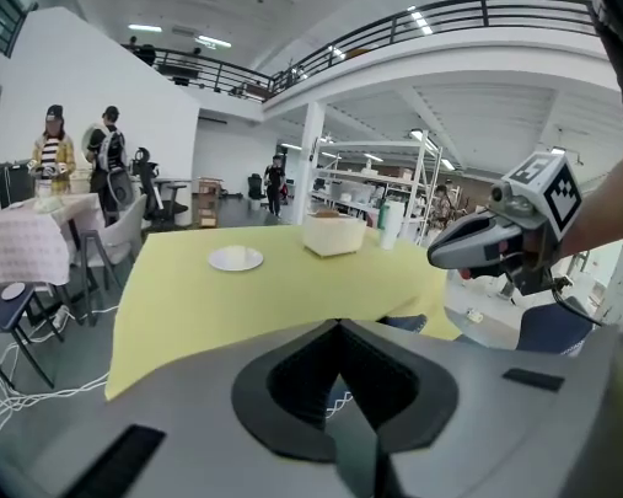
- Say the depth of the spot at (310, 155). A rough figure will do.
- That's 304 cm.
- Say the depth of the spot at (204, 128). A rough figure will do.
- That's 450 cm.
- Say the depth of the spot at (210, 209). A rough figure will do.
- That's 321 cm.
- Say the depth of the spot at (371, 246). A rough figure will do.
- That's 83 cm.
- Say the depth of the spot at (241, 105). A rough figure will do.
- That's 391 cm.
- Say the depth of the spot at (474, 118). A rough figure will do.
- That's 197 cm.
